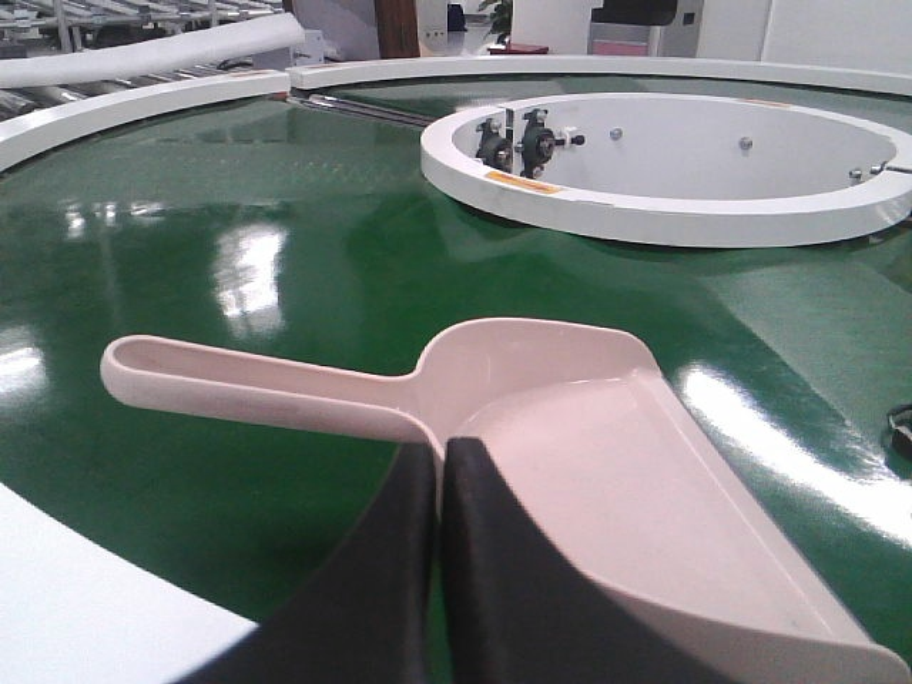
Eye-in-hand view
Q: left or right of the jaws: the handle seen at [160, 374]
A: Left.
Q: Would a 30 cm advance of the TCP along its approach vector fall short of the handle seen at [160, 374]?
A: No.
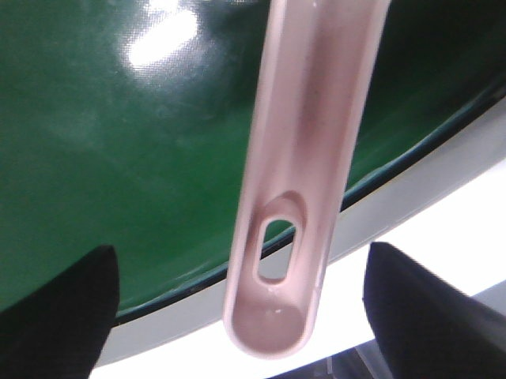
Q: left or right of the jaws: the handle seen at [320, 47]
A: Right.
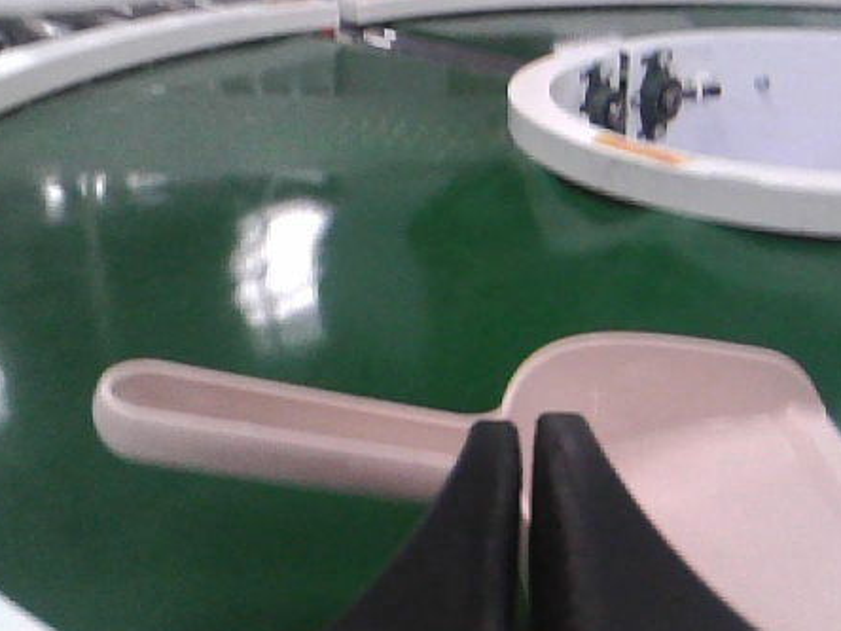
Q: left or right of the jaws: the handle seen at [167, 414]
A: Left.
